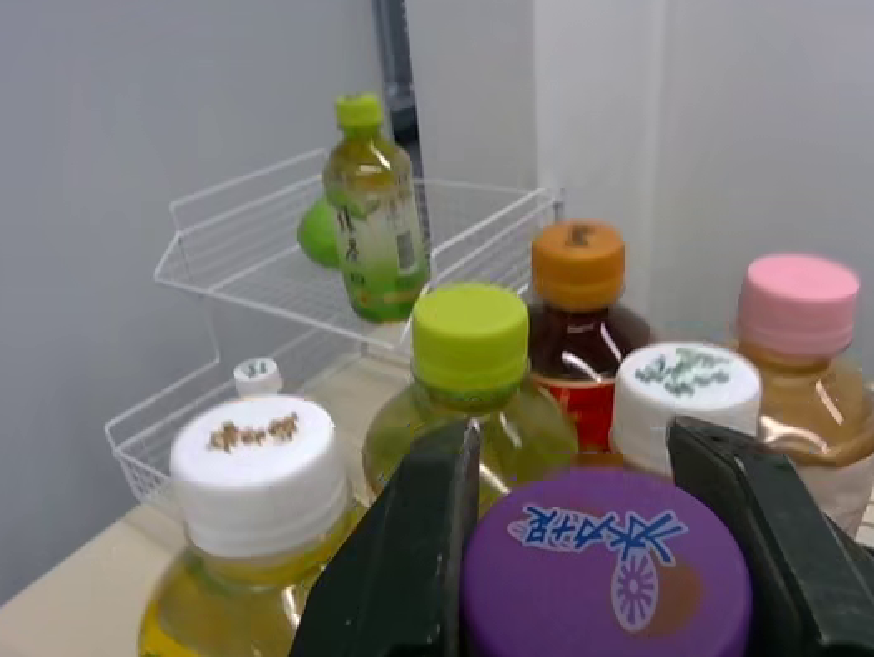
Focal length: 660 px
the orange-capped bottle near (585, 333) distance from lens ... 214 millimeters.
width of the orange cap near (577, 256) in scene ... 29 millimeters.
